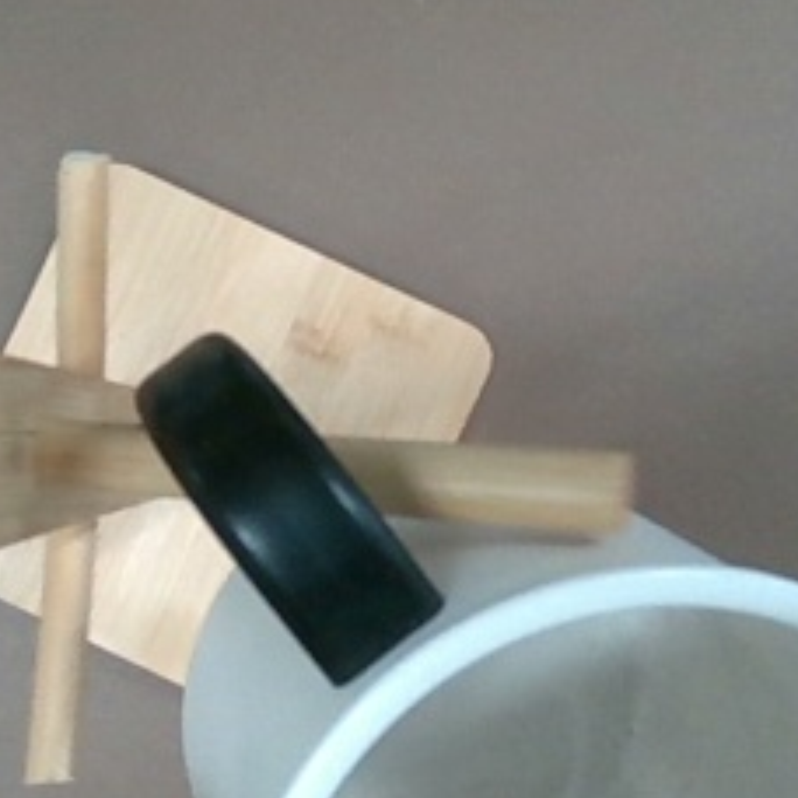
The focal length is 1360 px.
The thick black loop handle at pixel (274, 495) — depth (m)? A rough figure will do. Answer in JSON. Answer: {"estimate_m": 0.15}
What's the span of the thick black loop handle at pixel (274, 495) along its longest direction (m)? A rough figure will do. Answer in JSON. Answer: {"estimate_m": 0.04}
